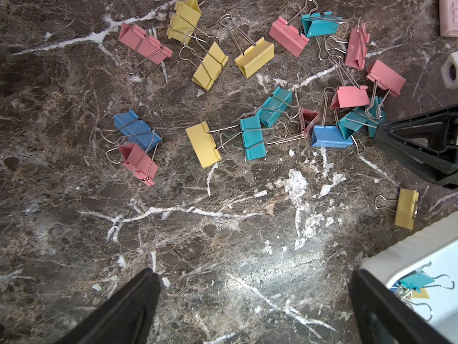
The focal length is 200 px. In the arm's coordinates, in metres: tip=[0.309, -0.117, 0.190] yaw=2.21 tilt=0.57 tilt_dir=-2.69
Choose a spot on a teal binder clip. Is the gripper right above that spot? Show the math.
Teal binder clip: at (277, 102)
Where the gripper would land: (238, 216)
Gap right in the image ≈ 0.050 m
Gap up in the image ≈ 0.141 m
Image right, in the arm's axes = (cos(yaw), sin(yaw)) = (cos(2.21), sin(2.21)) = (-0.597, 0.803)
Image up, in the arm's axes = (-sin(yaw), cos(yaw)) = (-0.803, -0.597)
Move = gap right × image right + gap up × image up = 0.050 × (-0.597, 0.803) + 0.141 × (-0.803, -0.597) = (-0.143, -0.044) m
Target = tip + move = (0.309, -0.117) + (-0.143, -0.044) = (0.166, -0.161) m
Length of the move = √((-0.143)² + (-0.044)²) = 0.150 m
Lined up (within 0.02 m)? 0.150 ≥ 0.02, so no
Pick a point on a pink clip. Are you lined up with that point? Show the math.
Pink clip: at (390, 80)
Where the gripper would land: (238, 216)
Gap right in the image ≈ 0.211 m
Gap up in the image ≈ 0.175 m
Image right, in the arm's axes = (cos(yaw), sin(yaw)) = (cos(2.21), sin(2.21)) = (-0.597, 0.803)
Image up, in the arm's axes = (-sin(yaw), cos(yaw)) = (-0.803, -0.597)
Move = gap right × image right + gap up × image up = 0.211 × (-0.597, 0.803) + 0.175 × (-0.803, -0.597) = (-0.266, 0.065) m
Target = tip + move = (0.309, -0.117) + (-0.266, 0.065) = (0.043, -0.052) m
Length of the move = √((-0.266)² + 0.065²) = 0.274 m
Lined up (within 0.02 m)? 0.274 ≥ 0.02, so no
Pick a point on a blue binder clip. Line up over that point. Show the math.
Blue binder clip: at (320, 24)
Where the gripper would land: (238, 216)
Gap right in the image ≈ 0.107 m
Gap up in the image ≈ 0.242 m
Image right, in the arm's axes = (cos(yaw), sin(yaw)) = (cos(2.21), sin(2.21)) = (-0.597, 0.803)
Image up, in the arm's axes = (-sin(yaw), cos(yaw)) = (-0.803, -0.597)
Move = gap right × image right + gap up × image up = 0.107 × (-0.597, 0.803) + 0.242 × (-0.803, -0.597) = (-0.258, -0.059) m
Target = tip + move = (0.309, -0.117) + (-0.258, -0.059) = (0.051, -0.176) m
Length of the move = √((-0.258)² + (-0.059)²) = 0.265 m
Lined up before moving (within 0.02 m)? 0.265 ≥ 0.02, so no
